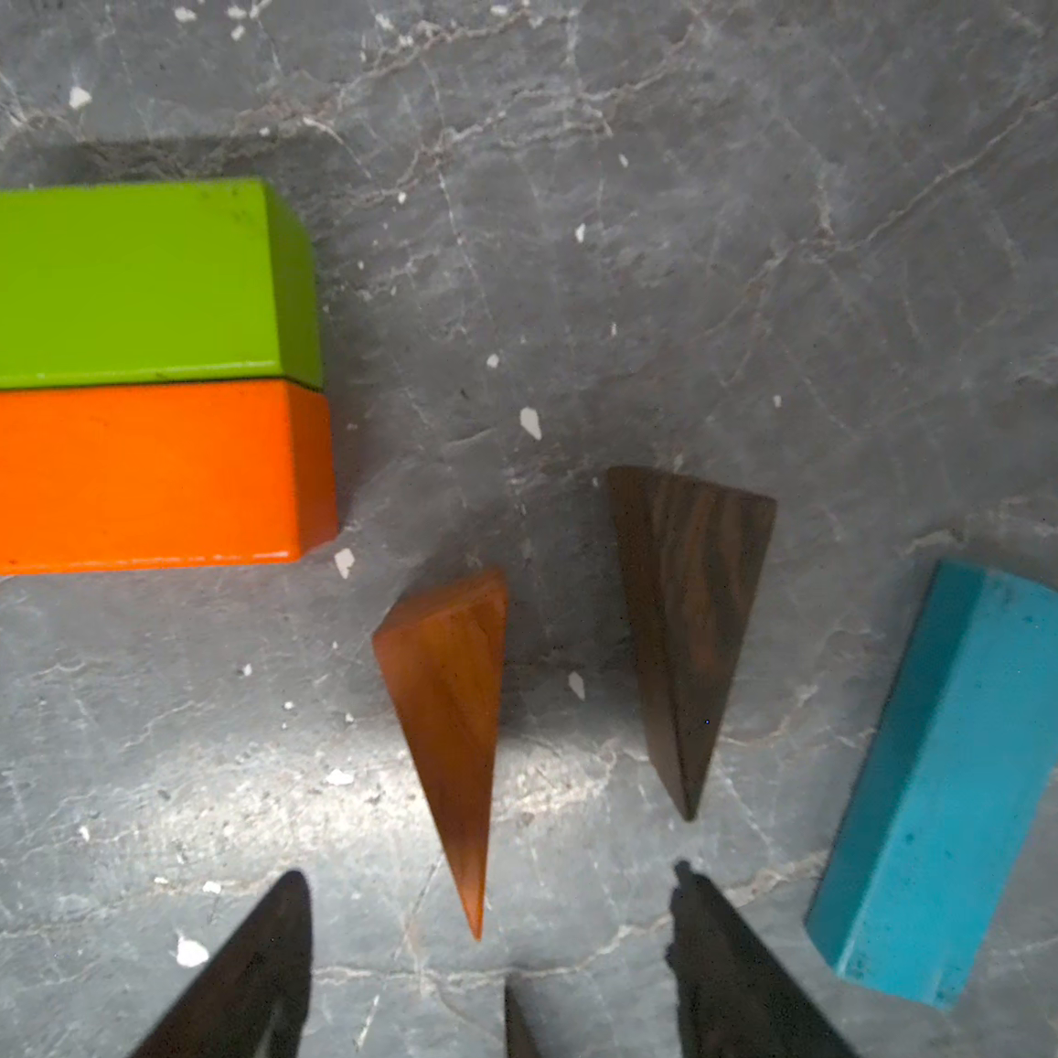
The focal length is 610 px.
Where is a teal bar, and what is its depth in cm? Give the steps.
Position in the image: (1007, 642)
Endpoints: (876, 989), (1030, 582)
Apparent span = √((1030 - 876)² + (989 - 582)²) = 435 px
Actual span ≈ 8.9 cm
Distance from the camera = focal length · actual span / apparent span = 610 · 8.9 / 435 = 12.5 cm
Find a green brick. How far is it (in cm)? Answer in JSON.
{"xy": [129, 283], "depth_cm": 10.3}
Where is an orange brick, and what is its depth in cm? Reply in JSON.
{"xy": [111, 477], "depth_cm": 10.6}
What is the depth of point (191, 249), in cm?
10.2
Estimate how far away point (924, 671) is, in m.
0.135
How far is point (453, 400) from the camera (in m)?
0.134
